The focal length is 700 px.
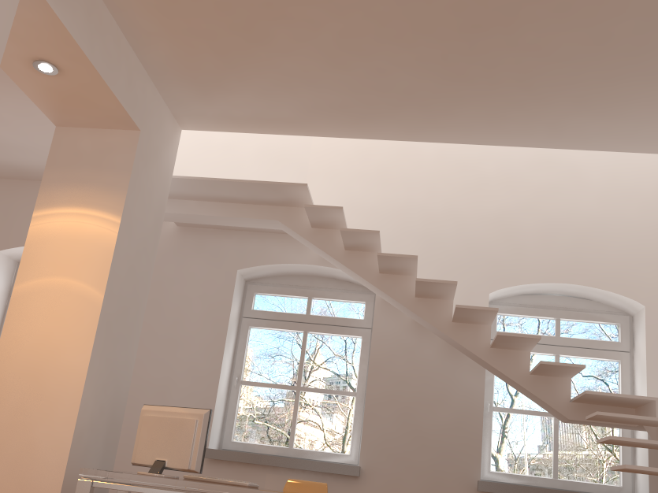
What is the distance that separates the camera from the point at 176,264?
6569mm

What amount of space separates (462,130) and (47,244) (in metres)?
3.00

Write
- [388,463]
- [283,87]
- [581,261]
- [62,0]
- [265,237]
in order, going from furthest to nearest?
[265,237], [581,261], [388,463], [283,87], [62,0]

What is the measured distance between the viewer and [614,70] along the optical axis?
4.26 m

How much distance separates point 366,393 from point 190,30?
3277 mm

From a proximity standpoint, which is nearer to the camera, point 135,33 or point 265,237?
point 135,33

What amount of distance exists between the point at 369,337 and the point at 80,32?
3693 millimetres

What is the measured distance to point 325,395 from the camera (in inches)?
318

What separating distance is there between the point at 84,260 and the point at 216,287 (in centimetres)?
199

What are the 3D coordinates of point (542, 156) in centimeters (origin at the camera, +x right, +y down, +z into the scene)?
(199, -84, 655)

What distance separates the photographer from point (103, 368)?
452cm

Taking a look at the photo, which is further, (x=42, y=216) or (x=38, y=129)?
(x=38, y=129)

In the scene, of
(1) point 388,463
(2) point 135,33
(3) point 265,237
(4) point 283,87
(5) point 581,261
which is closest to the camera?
(2) point 135,33

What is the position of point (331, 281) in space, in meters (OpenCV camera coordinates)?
(0.02, 0.34, 6.71)

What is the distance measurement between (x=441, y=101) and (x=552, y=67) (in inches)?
31.0

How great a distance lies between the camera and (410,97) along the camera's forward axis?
4.80 metres

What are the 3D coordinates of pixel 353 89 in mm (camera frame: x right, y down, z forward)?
(166, -1068, 4785)

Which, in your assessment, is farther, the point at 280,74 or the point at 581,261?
the point at 581,261

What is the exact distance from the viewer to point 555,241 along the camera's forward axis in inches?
246

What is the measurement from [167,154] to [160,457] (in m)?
2.33

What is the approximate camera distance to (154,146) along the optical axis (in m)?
5.11

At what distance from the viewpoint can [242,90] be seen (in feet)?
16.3

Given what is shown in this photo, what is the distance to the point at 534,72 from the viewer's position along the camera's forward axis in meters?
4.37
